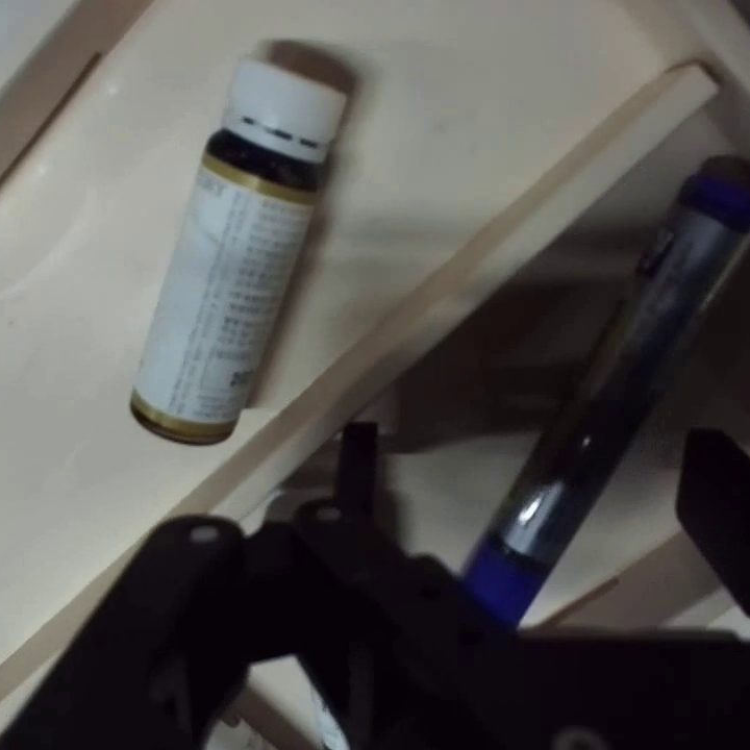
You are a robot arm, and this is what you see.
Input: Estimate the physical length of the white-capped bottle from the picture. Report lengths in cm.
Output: Best guess, 7.8 centimeters.
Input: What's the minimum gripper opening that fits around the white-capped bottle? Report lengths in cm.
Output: Somewhere near 2.5 centimeters.
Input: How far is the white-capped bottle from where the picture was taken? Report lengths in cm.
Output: It's 14.9 centimeters away.
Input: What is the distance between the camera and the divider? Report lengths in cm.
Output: The depth is 16.5 centimeters.
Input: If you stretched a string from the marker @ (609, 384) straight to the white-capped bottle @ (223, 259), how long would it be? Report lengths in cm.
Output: Straight line: 8.5 centimeters.
